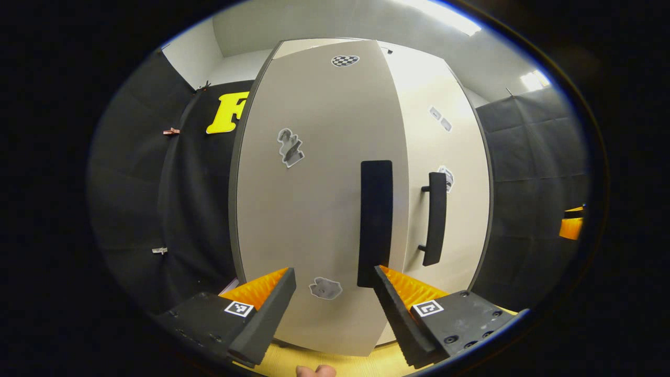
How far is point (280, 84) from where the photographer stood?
0.231 m

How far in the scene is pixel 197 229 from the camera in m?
0.593

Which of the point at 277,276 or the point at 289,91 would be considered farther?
the point at 289,91

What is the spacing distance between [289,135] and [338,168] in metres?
0.091

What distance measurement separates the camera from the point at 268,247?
20.9 centimetres

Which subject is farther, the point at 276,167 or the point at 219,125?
the point at 219,125

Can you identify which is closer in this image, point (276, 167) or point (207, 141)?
point (276, 167)

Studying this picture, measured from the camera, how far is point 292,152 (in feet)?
0.677

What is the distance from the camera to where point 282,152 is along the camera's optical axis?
0.212 meters

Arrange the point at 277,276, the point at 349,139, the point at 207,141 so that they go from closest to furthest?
the point at 277,276 < the point at 349,139 < the point at 207,141

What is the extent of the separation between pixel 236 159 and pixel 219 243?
25.26 inches

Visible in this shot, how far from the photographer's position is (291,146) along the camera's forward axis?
208 mm

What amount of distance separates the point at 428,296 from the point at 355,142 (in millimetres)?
179

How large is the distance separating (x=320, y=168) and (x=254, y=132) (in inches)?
5.75

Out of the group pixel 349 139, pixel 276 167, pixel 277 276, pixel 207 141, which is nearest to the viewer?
pixel 277 276

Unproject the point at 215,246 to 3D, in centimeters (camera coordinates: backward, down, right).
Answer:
(-61.5, 30.3, -56.8)

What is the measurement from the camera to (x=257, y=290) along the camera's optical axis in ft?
0.301

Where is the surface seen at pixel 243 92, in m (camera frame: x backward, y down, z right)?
(-0.783, -0.721, -0.589)

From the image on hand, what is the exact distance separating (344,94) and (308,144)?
93 millimetres

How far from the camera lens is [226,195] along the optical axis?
672 millimetres

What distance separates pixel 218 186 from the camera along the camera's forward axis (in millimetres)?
665

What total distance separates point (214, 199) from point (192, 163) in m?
0.270

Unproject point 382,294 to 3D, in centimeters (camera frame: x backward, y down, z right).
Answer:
(-10.3, 9.0, 3.7)
